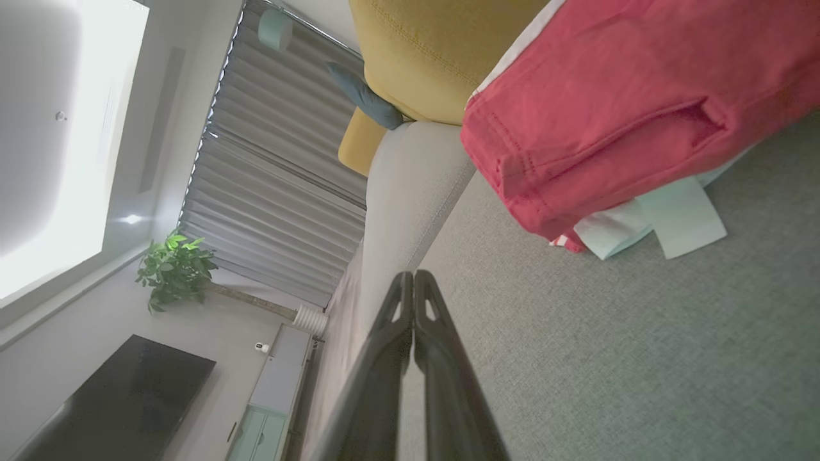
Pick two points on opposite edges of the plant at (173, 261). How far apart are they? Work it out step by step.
Real size ≈ 65.2 cm
Endpoints: (167, 237), (183, 299)
Apparent size = √((183 - 167)² + (299 - 237)²) = 64 px
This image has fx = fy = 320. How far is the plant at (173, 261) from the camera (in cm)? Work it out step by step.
Distance from the camera = focal length · real size / apparent size = 320 · 65.2 / 64 = 326.0 cm
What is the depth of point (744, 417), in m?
0.106
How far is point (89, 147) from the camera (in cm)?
243.7
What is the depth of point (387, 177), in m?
1.350
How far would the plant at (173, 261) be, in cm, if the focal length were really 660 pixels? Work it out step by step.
Distance from the camera = focal length · real size / apparent size = 660 · 65.2 / 64 = 672.4 cm
